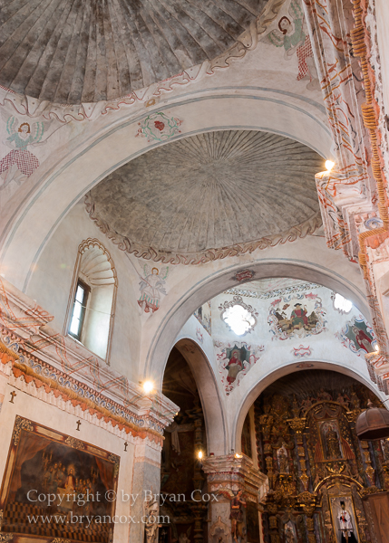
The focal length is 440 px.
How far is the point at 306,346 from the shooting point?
16.1m

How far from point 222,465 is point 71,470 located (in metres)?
8.49

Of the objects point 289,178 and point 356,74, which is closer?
point 356,74

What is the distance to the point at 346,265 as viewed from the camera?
1010 centimetres

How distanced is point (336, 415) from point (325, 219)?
1550 cm

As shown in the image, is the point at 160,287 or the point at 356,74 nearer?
the point at 356,74

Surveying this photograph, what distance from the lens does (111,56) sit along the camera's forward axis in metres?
6.54

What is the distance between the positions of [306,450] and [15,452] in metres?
14.8

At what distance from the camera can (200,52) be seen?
250 inches

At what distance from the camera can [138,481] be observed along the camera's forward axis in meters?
8.94

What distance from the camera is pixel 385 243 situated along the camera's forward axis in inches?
169

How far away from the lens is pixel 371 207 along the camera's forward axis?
4.20 meters

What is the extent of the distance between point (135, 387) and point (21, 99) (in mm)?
6108

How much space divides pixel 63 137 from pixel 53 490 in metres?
5.62

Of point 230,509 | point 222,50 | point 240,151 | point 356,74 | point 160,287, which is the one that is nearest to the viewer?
point 356,74

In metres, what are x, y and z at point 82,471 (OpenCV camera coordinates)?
(-1.91, 3.42, 7.47)

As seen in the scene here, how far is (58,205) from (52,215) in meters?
0.21

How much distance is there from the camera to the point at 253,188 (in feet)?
33.0

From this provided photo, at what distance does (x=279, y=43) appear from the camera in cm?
602

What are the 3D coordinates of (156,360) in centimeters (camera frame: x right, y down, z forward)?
(-94, 220, 1073)

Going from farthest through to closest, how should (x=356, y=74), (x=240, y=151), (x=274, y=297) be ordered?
(x=274, y=297) → (x=240, y=151) → (x=356, y=74)

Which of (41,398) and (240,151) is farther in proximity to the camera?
(240,151)

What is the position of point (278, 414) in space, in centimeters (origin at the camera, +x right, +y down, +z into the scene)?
(368, 627, 1903)
